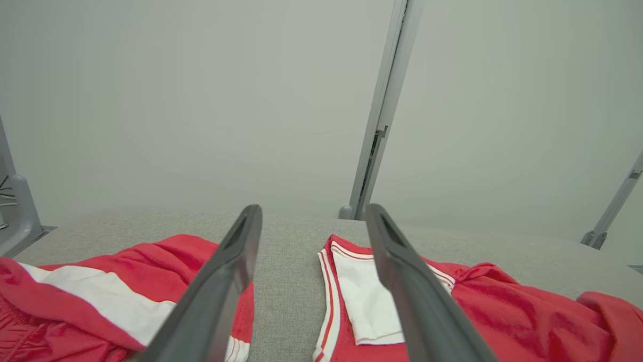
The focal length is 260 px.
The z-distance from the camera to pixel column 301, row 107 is 27.6 inches.
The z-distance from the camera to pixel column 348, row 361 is 8.2 inches.
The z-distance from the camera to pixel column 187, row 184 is 29.5 inches.
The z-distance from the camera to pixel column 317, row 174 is 30.4 inches.
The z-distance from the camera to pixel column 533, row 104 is 29.7 inches.
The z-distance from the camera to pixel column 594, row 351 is 8.4 inches.
